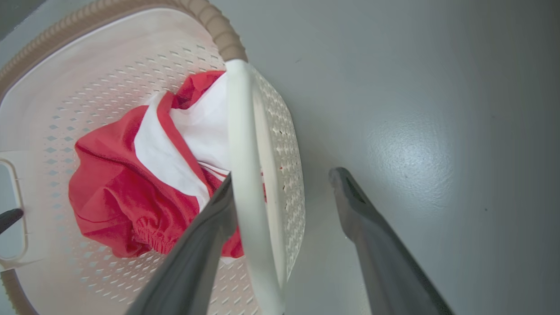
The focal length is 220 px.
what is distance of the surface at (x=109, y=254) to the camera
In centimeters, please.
Estimated at 24.0 centimeters.
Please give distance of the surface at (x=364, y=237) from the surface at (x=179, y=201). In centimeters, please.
I'd say 19.0 centimeters.
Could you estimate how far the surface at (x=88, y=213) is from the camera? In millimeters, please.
I'd estimate 206 millimeters.
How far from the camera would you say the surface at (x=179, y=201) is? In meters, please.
The camera is 0.215 meters from the surface at (x=179, y=201).
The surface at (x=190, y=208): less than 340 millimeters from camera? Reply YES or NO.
YES
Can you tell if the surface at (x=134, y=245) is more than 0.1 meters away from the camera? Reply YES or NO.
YES
